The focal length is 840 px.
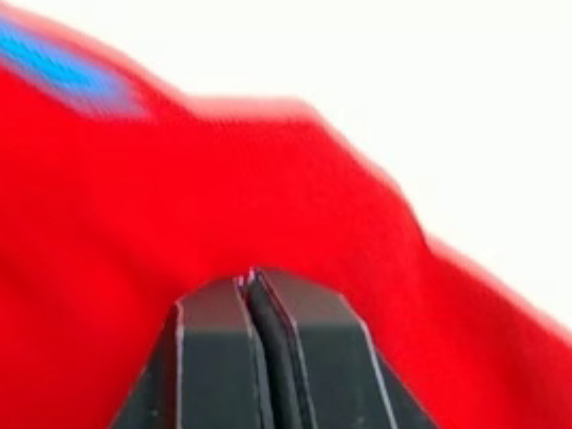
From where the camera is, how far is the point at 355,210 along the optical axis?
0.11 metres

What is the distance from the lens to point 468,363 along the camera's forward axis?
103 millimetres

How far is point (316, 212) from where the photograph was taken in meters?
0.11

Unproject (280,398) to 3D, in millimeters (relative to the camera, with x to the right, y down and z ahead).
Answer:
(-1, 15, 66)

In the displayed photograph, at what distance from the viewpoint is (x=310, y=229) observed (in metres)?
0.11

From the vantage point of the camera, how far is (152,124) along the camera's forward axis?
0.378ft

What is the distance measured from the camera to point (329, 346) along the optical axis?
0.07 metres

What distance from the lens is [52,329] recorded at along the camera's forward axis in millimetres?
96

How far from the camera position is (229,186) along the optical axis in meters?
0.11

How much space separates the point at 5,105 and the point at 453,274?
0.07 meters

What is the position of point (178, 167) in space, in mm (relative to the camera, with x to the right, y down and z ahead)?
(-14, -6, 111)

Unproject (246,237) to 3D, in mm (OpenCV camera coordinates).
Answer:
(-5, 3, 107)

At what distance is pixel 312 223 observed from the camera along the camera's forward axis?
110 millimetres
